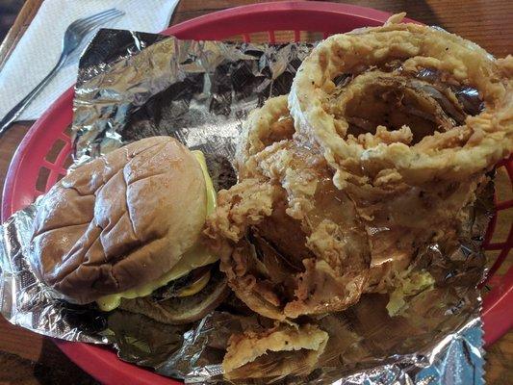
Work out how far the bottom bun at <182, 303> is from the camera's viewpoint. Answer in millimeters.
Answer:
435 mm
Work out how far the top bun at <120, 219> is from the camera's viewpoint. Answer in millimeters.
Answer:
395 mm
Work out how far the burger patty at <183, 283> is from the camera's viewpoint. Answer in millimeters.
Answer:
427 mm
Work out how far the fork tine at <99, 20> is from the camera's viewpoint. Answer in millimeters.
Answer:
621 mm
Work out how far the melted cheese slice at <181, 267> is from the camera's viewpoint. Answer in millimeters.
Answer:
417 mm
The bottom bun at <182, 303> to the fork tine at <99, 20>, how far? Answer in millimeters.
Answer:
286 mm
